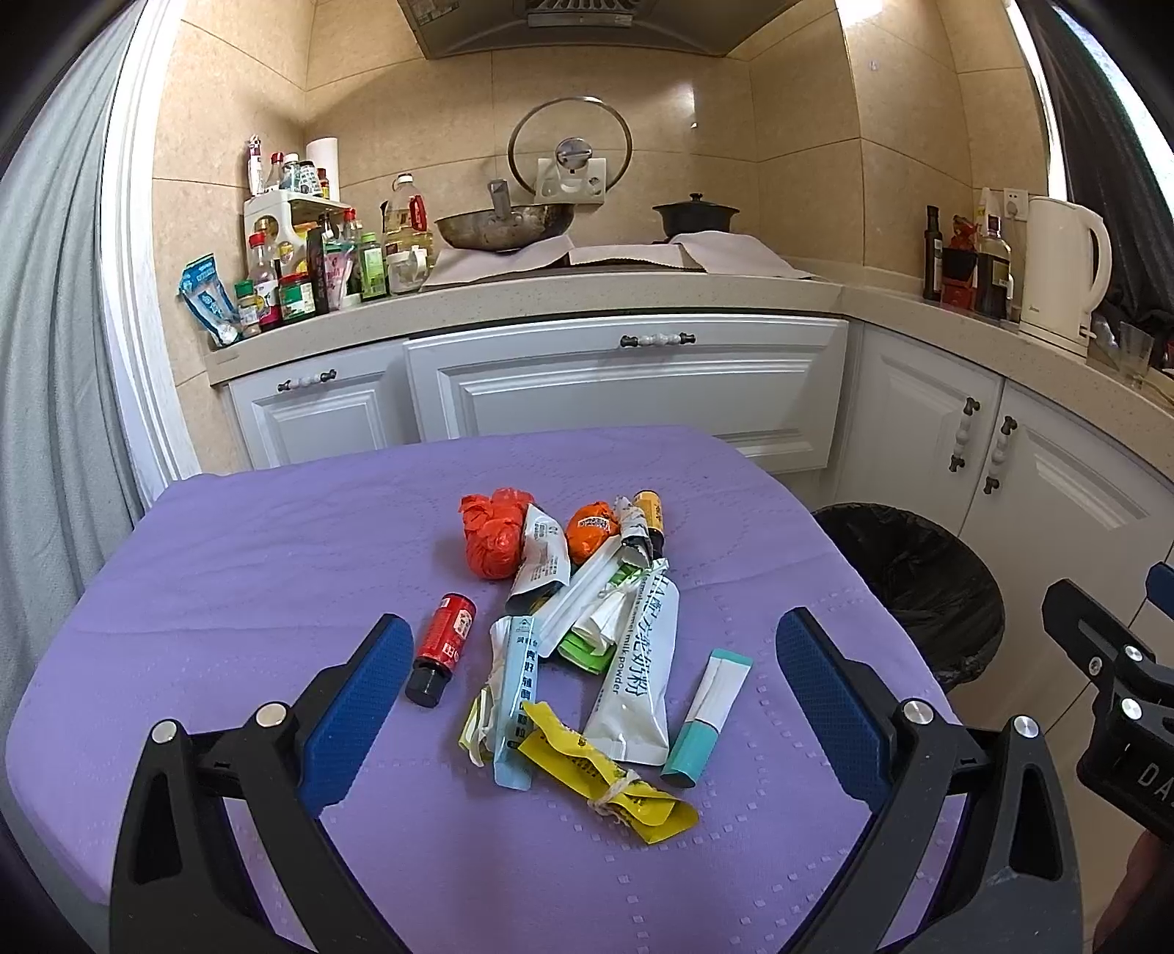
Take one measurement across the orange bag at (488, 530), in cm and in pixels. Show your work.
Actual span ≈ 3.9 cm
Opposite edges: (464, 525), (520, 538)
Span in pixels = √((520 - 464)² + (538 - 525)²) = 57 px
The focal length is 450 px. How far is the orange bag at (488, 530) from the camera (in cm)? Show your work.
Distance = focal length × actual span / span in pixels = 450 × 3.9 / 57 = 30.8 cm
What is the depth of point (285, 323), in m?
0.641
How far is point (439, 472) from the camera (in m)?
0.442
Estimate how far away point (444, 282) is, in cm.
67.0
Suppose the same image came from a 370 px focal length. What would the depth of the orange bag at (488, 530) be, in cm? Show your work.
Distance = focal length × actual span / span in pixels = 370 × 3.9 / 57 = 25.3 cm
